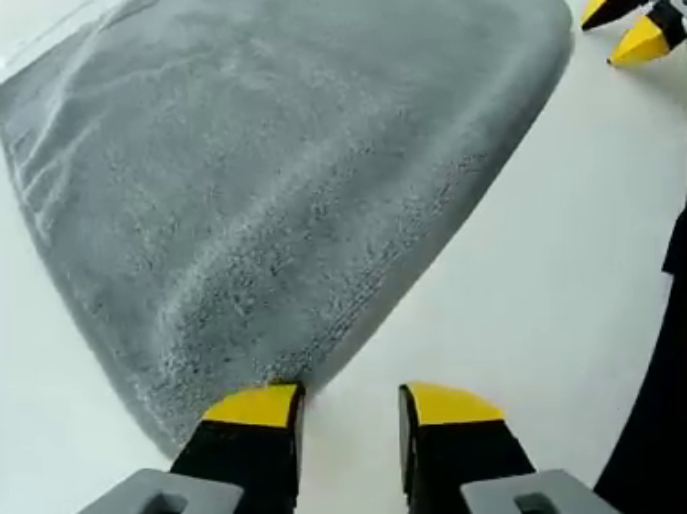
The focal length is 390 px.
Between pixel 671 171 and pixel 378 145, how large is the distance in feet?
0.56

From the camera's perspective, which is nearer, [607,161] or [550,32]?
[607,161]

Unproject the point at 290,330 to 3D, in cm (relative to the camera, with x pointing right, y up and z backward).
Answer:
(-1.9, -2.6, -13.4)

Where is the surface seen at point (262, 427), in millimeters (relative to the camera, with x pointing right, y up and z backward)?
(-20, -42, -88)

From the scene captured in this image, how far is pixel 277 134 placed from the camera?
17.3cm

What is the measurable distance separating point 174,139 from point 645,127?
0.886ft

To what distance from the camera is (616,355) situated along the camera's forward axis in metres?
0.12

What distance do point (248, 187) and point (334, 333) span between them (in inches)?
2.84

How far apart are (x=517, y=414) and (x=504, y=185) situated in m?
0.10

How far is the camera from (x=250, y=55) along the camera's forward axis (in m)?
0.20

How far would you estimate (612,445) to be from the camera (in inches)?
4.30

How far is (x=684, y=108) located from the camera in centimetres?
18.0

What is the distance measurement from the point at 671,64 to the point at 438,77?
0.23 metres

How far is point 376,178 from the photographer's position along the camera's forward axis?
6.29 inches

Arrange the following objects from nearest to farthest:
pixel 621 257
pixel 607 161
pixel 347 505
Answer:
1. pixel 347 505
2. pixel 621 257
3. pixel 607 161

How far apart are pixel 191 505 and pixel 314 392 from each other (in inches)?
2.99

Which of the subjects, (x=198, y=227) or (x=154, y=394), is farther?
(x=198, y=227)

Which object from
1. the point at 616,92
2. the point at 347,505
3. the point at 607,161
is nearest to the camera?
the point at 347,505

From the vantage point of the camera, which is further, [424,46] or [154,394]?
[424,46]

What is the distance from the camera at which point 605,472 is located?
0.10 m

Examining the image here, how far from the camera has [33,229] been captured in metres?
0.16

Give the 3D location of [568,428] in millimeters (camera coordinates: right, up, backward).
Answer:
(80, -66, -115)

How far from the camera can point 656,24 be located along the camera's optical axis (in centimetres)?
16.0
